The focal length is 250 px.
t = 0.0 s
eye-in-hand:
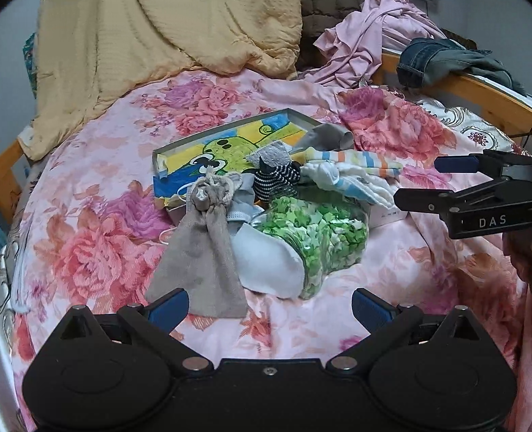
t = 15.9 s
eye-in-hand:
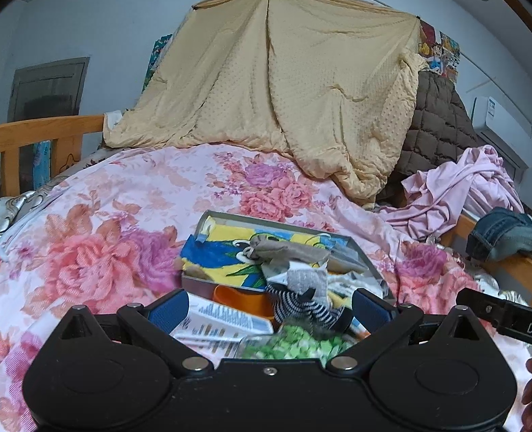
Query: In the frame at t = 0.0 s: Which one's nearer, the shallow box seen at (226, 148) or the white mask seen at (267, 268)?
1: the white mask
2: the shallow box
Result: 1: the white mask
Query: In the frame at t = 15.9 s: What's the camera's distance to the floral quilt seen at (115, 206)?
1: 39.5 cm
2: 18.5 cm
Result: 1: 39.5 cm
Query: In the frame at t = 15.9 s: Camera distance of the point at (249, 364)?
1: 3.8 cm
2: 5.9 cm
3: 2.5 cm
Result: 2: 5.9 cm
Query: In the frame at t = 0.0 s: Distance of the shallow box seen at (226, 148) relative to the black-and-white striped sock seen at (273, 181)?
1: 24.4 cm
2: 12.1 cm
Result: 1: 24.4 cm
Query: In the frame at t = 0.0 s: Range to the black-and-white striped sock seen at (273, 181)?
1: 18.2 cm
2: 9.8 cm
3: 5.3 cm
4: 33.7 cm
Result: 4: 33.7 cm
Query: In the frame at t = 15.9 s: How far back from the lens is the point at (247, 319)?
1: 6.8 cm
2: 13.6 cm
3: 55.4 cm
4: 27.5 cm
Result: 4: 27.5 cm
